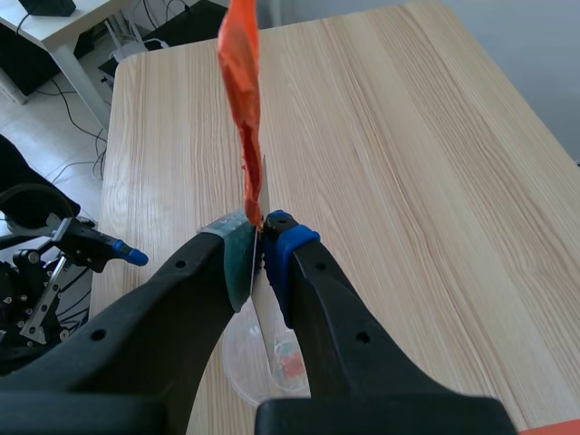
Which lies at the greater depth: the spot at (340, 149) or the spot at (506, 294)?
Answer: spot at (340, 149)
Depth check: is the spot at (176, 113) in front of the spot at (531, 256) from the camera's point of view?
Answer: No.
Straight-line distance, the spot at (506, 294) to the spot at (333, 184) (centimetres)? Digits only.
Answer: 22.6
Looking at this photo, what's the depth of the spot at (333, 184) (centimetres)? Digits only.
Answer: 45.1
whether the spot at (391, 130) is farther from the viewer than the spot at (366, 51)
Answer: No.
